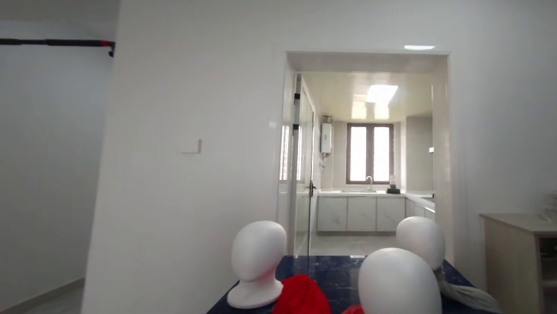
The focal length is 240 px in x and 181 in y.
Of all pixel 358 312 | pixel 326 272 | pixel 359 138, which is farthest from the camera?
pixel 359 138

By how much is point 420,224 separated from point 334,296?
41.6cm

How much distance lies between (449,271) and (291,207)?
0.94 metres

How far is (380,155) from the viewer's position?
4.49m

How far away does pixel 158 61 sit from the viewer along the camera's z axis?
1.40 metres

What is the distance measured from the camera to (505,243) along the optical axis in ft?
2.65

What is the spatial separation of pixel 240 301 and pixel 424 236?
618 millimetres

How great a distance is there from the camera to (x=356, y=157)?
4.62 m

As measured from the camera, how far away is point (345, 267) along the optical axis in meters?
0.97

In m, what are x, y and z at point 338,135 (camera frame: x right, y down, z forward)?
(1.118, -0.559, 4.444)

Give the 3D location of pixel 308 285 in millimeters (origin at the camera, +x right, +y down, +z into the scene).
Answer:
(101, 551, 799)

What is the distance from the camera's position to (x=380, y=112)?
4.01m

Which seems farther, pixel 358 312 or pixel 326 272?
pixel 326 272

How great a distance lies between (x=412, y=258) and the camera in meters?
0.46

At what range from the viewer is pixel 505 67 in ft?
3.76

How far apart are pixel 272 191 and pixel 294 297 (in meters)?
0.59

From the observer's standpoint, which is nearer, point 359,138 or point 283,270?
point 283,270

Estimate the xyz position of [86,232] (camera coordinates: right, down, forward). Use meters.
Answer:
(-0.903, 0.493, 1.553)

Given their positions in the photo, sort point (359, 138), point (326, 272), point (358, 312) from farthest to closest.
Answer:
point (359, 138) → point (326, 272) → point (358, 312)

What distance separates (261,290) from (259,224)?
242 millimetres

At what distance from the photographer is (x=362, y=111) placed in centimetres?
394.4

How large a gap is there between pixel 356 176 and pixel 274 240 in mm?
4269
